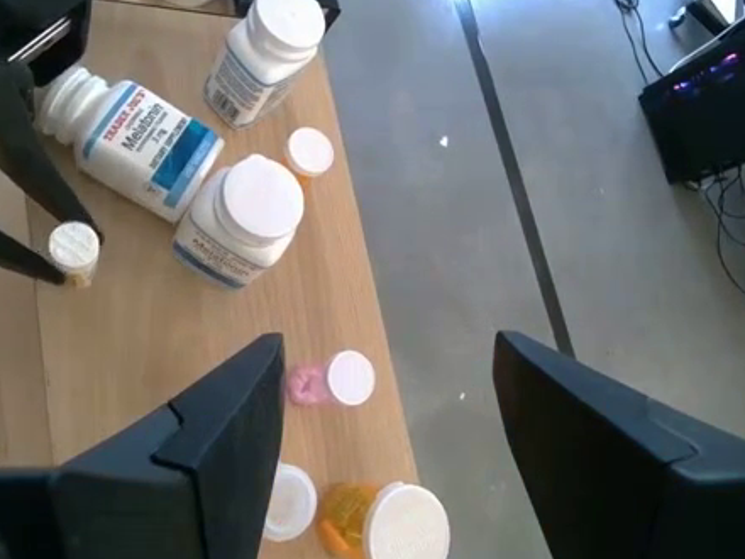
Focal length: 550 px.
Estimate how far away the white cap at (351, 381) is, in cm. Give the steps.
Real size ~ 2.6 cm
Opposite edges: (351, 351), (351, 405)
Size in pixels = 405 - 351 = 54 px
Depth = focal length * real size / size in pixels = 550 * 2.6 / 54 = 26.5 cm
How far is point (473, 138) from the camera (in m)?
1.95
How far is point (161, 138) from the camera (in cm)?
27.1
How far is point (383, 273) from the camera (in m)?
1.60
